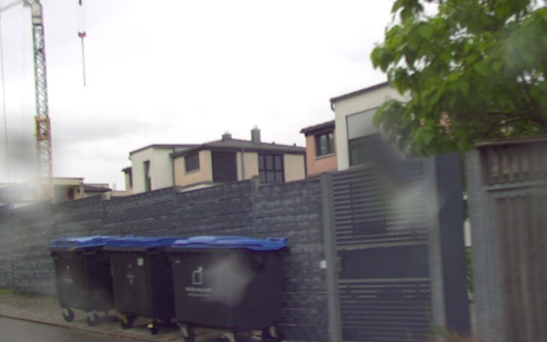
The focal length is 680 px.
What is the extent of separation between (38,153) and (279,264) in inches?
2376

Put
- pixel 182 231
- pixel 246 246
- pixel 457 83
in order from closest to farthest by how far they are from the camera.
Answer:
1. pixel 246 246
2. pixel 457 83
3. pixel 182 231

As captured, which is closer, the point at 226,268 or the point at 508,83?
the point at 226,268

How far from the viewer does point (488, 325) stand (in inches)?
270

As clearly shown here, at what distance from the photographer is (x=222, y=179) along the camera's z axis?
42.5 meters

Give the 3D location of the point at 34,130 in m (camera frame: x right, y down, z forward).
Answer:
(-21.83, -3.48, 63.91)

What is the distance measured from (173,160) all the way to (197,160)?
2598 millimetres

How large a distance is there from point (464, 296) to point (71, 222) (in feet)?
29.5

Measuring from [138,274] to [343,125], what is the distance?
64.2 feet

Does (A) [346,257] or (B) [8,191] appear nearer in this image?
(A) [346,257]

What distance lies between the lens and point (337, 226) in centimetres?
837

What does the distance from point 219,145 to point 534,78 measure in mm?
37959

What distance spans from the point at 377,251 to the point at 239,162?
35732 millimetres

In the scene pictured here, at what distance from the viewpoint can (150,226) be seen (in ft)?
37.0

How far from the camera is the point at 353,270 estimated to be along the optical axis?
319 inches

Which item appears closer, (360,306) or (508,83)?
(360,306)

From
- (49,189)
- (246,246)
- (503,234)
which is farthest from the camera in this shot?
(49,189)

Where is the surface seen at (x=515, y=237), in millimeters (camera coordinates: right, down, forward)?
(2469, 665, 6867)

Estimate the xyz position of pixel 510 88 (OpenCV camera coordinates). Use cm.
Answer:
(322, -107, 931)

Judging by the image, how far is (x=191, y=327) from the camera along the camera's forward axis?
8.40 meters

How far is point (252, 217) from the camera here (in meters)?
9.29

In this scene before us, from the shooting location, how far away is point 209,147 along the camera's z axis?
144ft

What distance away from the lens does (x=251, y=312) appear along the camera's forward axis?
812 cm
